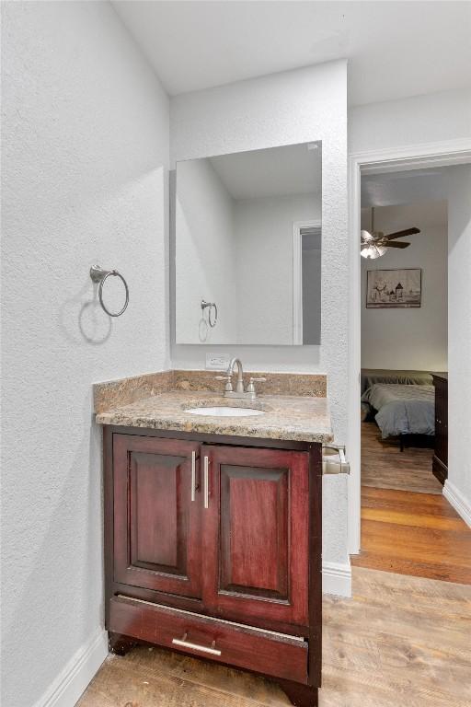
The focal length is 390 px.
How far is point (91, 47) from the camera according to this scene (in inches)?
54.4

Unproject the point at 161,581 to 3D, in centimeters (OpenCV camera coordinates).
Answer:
(-26, 79, 135)

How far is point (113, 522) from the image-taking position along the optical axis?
142cm

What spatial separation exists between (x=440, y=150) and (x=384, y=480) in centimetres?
241

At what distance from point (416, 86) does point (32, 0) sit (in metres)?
1.77

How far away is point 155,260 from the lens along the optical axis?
1896 millimetres

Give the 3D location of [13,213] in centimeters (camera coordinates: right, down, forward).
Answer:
(-61, -38, 105)

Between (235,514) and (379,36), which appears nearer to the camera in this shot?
(235,514)

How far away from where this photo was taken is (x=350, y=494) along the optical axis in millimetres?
2086

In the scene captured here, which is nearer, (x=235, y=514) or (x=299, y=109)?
(x=235, y=514)

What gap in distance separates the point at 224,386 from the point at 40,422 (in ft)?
3.11

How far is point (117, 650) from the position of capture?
4.77 feet

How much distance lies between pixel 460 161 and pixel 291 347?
1.39 meters

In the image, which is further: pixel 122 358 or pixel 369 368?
pixel 369 368

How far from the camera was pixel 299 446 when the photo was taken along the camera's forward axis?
1.20 meters

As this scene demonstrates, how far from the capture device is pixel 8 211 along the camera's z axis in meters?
1.04

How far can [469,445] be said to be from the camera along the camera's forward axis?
253 centimetres

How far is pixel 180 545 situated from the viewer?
1331mm

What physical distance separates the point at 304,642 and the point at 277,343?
1.18 m

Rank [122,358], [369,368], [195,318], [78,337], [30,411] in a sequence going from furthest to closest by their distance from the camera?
[369,368] > [195,318] > [122,358] > [78,337] > [30,411]

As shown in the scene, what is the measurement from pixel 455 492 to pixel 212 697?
2.19 metres

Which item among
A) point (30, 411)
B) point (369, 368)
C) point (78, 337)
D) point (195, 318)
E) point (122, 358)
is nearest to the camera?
point (30, 411)

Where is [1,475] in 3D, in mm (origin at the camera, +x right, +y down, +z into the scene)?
(-618, 322, 1022)
